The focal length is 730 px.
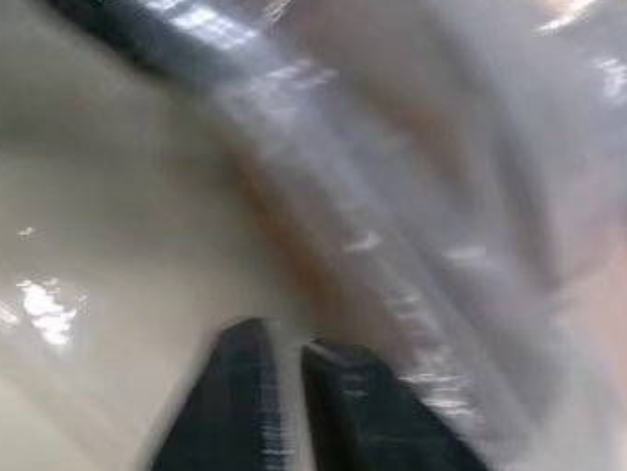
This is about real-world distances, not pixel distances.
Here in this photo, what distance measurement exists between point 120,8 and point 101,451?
9.1cm

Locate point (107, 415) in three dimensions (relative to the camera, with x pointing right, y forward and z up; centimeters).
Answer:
(-4.7, 15.8, -4.1)

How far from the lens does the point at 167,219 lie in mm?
201

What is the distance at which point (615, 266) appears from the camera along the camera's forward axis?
37.5 centimetres

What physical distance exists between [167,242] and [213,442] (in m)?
0.129

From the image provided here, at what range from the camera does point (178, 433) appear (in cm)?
7.4

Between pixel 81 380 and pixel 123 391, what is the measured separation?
0.010 metres

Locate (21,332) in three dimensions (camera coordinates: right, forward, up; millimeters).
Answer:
(-66, 158, -22)

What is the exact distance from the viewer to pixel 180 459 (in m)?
0.070

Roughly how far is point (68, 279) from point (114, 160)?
4.3 centimetres

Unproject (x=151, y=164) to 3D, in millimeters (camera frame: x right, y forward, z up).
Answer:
(-47, 208, 20)

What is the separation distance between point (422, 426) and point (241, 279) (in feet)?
0.420

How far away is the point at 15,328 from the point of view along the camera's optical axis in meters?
0.158

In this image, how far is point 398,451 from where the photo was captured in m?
0.074

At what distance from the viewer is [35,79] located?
20.1 centimetres

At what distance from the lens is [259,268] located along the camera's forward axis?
8.17 inches

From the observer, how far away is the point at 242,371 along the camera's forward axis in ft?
0.293
